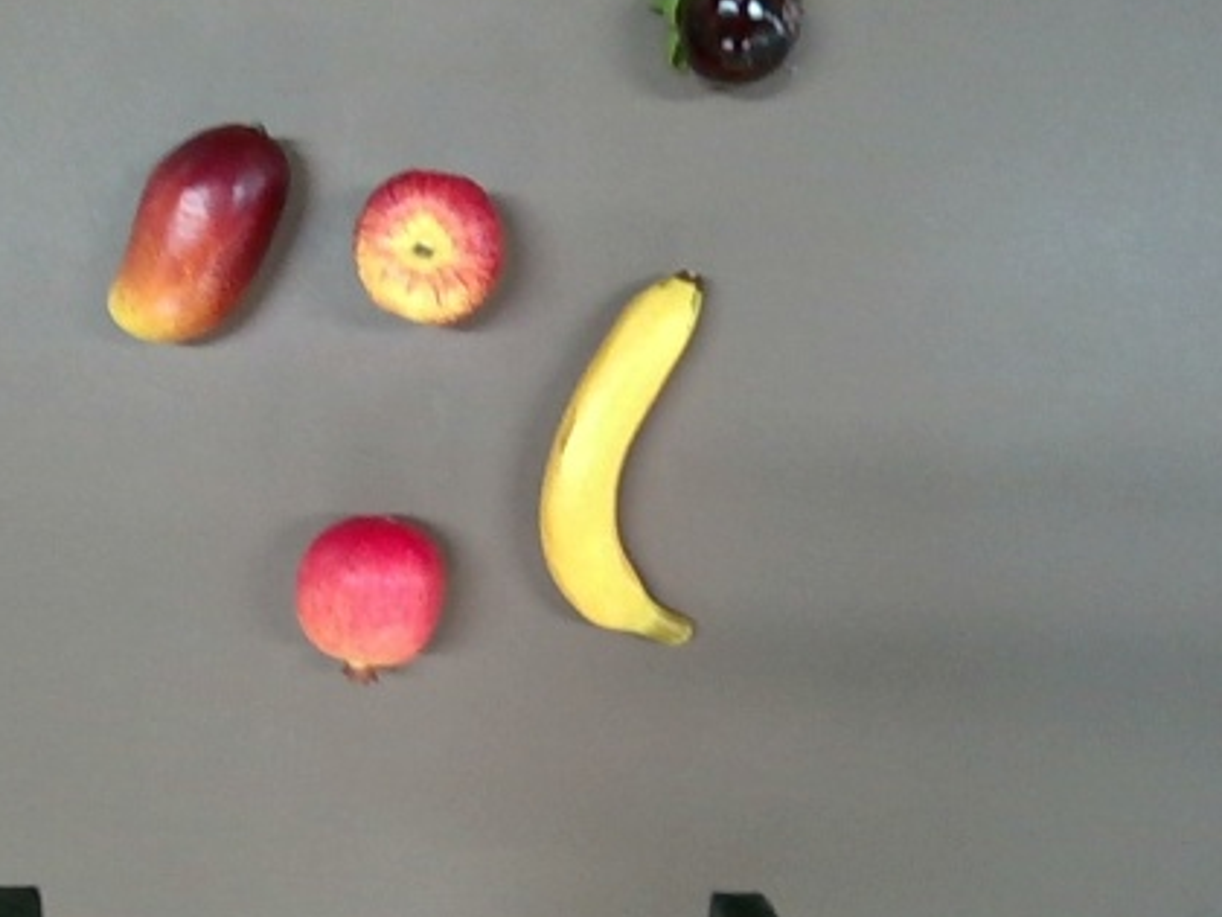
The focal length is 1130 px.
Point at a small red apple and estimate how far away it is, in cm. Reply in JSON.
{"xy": [426, 237], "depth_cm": 52.9}
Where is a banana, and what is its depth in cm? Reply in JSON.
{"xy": [583, 540], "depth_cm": 57.3}
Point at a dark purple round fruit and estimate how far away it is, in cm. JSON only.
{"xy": [737, 10], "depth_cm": 50.9}
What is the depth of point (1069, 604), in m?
0.591
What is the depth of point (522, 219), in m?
0.585
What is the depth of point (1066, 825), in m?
0.612
